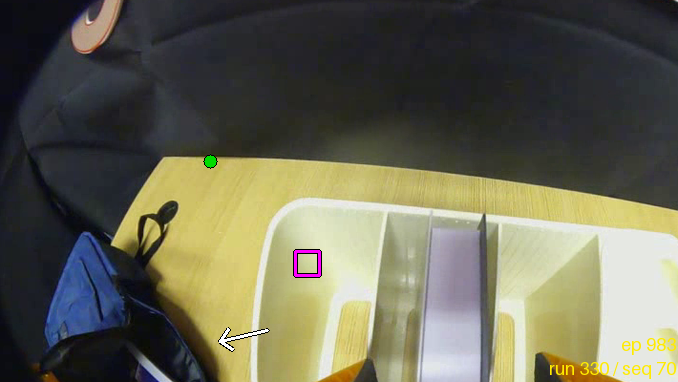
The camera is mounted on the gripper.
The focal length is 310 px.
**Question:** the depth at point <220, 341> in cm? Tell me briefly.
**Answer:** The camera is 33.6 centimetres from point <220, 341>.

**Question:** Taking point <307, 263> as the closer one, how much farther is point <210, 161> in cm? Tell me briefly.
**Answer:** Around 27.7 centimetres deeper.

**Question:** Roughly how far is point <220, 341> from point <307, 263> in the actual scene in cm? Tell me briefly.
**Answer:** About 19.6 centimetres, straight-line.

